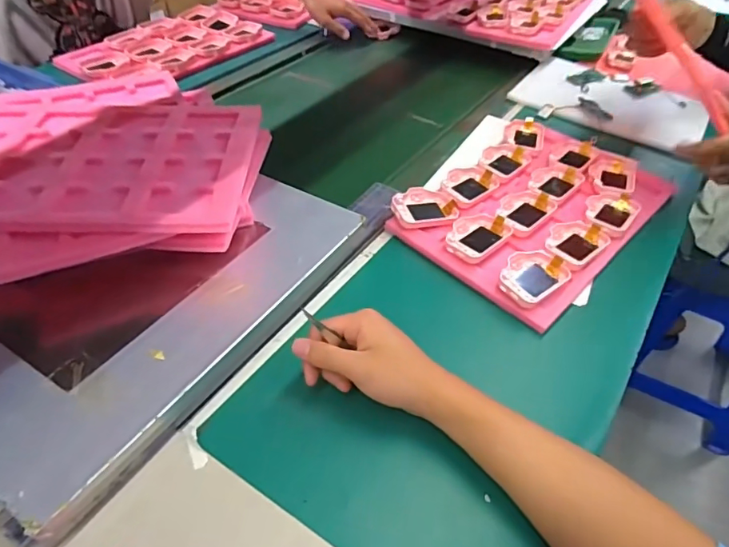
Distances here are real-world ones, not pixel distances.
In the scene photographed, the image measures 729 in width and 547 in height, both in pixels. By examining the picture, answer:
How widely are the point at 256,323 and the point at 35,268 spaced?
8.04 inches

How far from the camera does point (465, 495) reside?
41.9 centimetres

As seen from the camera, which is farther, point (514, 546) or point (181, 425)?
point (181, 425)

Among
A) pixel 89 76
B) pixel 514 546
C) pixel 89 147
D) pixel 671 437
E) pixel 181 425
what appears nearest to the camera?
pixel 514 546

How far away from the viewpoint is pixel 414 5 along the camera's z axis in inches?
42.24

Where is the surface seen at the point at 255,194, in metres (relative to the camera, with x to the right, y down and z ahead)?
(-0.131, -0.095, 0.603)

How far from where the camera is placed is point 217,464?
427mm

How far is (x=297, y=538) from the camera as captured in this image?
0.392 metres

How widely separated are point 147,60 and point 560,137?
75.0 cm

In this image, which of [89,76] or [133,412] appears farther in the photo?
[89,76]

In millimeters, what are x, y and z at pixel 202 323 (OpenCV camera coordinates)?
(-153, 47, 473)

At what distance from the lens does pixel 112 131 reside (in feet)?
1.928

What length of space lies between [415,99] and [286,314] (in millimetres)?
576

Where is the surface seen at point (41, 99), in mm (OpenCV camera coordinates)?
(-433, -233, 671)

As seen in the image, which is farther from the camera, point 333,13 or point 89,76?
point 333,13

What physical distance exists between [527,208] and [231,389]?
43.1cm

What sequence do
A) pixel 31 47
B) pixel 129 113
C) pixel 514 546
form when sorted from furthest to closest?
pixel 31 47
pixel 129 113
pixel 514 546

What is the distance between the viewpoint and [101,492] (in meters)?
0.383

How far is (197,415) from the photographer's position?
0.457m

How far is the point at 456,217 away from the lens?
63.0 cm

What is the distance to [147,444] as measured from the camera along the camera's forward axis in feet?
1.329

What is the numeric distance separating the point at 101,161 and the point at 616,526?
1.915ft

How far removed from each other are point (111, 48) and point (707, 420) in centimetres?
153.7
